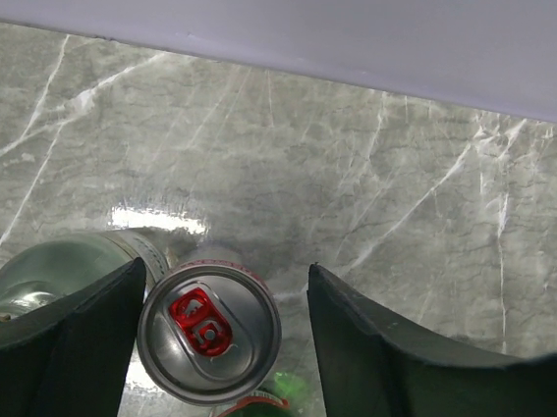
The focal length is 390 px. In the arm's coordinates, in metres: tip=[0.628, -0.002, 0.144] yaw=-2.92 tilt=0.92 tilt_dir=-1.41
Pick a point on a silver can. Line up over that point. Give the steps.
Silver can: at (208, 327)
Where the gripper would land: (226, 271)
Gap right in the image ≈ -0.006 m
Gap up in the image ≈ -0.019 m
Image right, in the arm's axes = (cos(yaw), sin(yaw)) = (cos(-2.92), sin(-2.92)) = (-0.976, -0.220)
Image up, in the arm's axes = (-sin(yaw), cos(yaw)) = (0.220, -0.976)
Move = gap right × image right + gap up × image up = -0.006 × (-0.976, -0.220) + (-0.019) × (0.220, -0.976) = (0.002, 0.020) m
Target = tip + move = (0.628, -0.002) + (0.002, 0.020) = (0.630, 0.018) m
Distance to move = √(0.002² + 0.020²) = 0.02010 m
Already lined up (within 0.02 m)? 0.02010 ≥ 0.02, so no
